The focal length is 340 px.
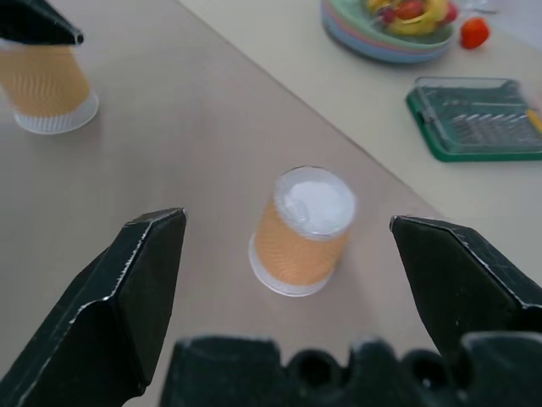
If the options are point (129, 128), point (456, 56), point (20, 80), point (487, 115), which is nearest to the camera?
point (20, 80)

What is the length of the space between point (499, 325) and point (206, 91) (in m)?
0.363

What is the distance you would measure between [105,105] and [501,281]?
36.2 centimetres

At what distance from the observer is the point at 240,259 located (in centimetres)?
26.8

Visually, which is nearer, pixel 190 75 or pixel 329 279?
pixel 329 279

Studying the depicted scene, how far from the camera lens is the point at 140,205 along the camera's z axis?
0.918ft

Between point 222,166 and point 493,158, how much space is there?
30.4 cm

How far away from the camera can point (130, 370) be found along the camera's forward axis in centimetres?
6.6

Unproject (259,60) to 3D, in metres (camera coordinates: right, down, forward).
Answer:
(-0.010, -0.179, 0.423)

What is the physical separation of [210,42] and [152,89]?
11.8cm

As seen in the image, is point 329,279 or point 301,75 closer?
point 329,279

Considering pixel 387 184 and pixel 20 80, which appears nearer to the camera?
pixel 20 80

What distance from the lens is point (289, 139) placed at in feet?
1.162

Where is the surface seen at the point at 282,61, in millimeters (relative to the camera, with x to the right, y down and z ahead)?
(20, -180, 428)

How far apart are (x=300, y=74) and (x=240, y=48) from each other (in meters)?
0.086

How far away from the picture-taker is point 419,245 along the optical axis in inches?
3.43

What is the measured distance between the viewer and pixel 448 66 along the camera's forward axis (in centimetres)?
47.4

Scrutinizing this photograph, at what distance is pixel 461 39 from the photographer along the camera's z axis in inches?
19.74

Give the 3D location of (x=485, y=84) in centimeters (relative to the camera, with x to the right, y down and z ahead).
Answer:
(27.8, -14.9, 42.2)

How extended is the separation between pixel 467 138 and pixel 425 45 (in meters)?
0.142

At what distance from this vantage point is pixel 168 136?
0.328 m

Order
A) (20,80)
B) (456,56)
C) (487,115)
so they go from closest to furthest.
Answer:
1. (20,80)
2. (487,115)
3. (456,56)

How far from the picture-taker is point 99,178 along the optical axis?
11.36 inches
